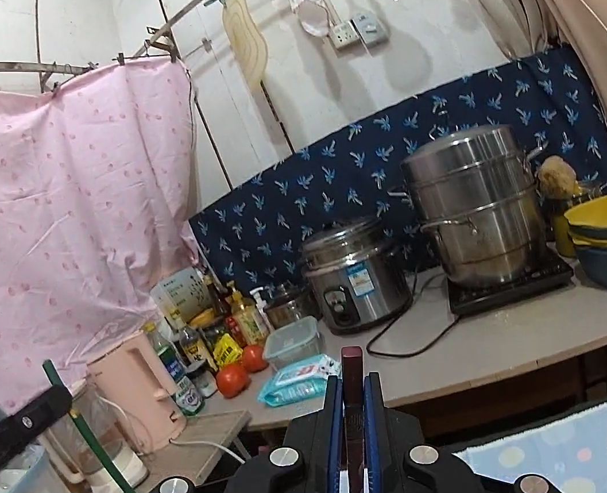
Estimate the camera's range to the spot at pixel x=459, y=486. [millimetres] 53 mm
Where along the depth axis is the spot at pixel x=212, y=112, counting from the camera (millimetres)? 1316 mm
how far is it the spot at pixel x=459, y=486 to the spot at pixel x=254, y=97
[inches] 53.5 in
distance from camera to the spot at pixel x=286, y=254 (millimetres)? 1250 mm
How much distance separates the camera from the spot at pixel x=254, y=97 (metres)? 1.248 m
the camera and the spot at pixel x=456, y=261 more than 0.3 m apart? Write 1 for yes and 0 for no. 1
